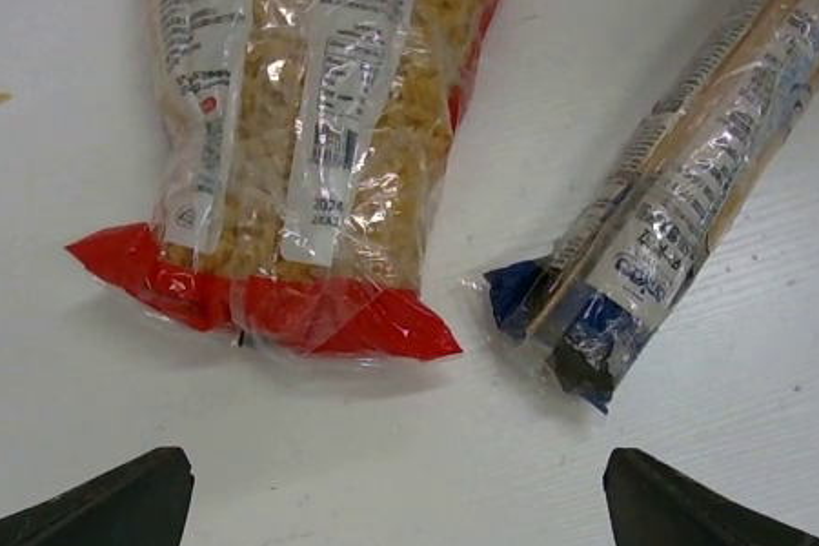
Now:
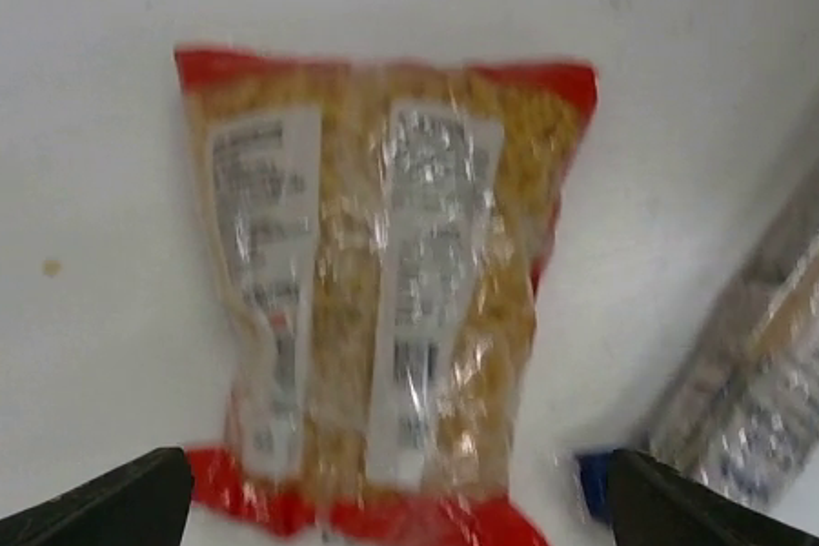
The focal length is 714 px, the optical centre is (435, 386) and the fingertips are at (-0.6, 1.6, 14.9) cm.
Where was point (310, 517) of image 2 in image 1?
[226, 305]
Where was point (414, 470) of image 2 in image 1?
[326, 245]
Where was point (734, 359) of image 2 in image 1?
[630, 174]
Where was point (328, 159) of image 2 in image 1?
out of view
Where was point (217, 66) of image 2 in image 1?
out of view
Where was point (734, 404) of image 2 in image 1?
[629, 211]
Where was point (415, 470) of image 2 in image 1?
[328, 245]
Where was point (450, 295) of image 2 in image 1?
[370, 90]
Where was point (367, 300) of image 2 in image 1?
[292, 89]
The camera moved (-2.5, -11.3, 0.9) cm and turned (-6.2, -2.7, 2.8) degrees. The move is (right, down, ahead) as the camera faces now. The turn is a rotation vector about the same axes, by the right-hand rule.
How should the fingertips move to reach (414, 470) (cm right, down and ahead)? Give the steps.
In image 1: (326, 245)
Lens distortion: small
Corrected for the turn = (326, 245) rotated by (6.2, 2.7, -2.8) degrees = (349, 169)
Disparity in y = 169 − 470 = -301 px
Pixels from centre = 169 − 386 = -217 px
Depth = (focal length × move down − pixels from centre × move ahead) ÷ disparity = (714 × (-11.3) − (-217) × 0.9) ÷ (-301) = (-8068.2 − (-195.3)) ÷ (-301) = -7872.9 ÷ (-301) = 26.2 cm
Right of the camera = (x − centre x) × depth ÷ focal length = (414 − 435) × 26.2 ÷ 714 = -0.8 cm
Down from the camera = (y − centre y) × depth ÷ focal length = (470 − 386) × 26.2 ÷ 714 = 3.1 cm
Offset = (right, down, depth) − fingertips = (-0.8, 3.1, 26.2) − (-0.6, 1.6, 14.9) = (-0.2, 1.5, 11.3) cm
Between the fingers? no
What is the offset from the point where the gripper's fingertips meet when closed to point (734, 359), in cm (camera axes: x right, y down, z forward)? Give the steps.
In image 1: (630, 174)
Lens distortion: small
Corrected for the turn = (630, 174) rotated by (6.2, 2.7, -2.8) degrees = (662, 72)
Disparity in y = 72 − 359 = -287 px
Pixels from centre = 72 − 386 = -314 px
Depth = (focal length × move down − pixels from centre × move ahead) ÷ disparity = (714 × (-11.3) − (-314) × 0.9) ÷ (-287) = (-8068.2 − (-282.6)) ÷ (-287) = -7785.6 ÷ (-287) = 27.1 cm
Right of the camera = (x − centre x) × depth ÷ focal length = (734 − 435) × 27.1 ÷ 714 = 11.3 cm
Down from the camera = (y − centre y) × depth ÷ focal length = (359 − 386) × 27.1 ÷ 714 = -1.0 cm
Offset = (right, down, depth) − fingertips = (11.3, -1.0, 27.1) − (-0.6, 1.6, 14.9) = (11.9, -2.6, 12.2) cm
Between the fingers? no
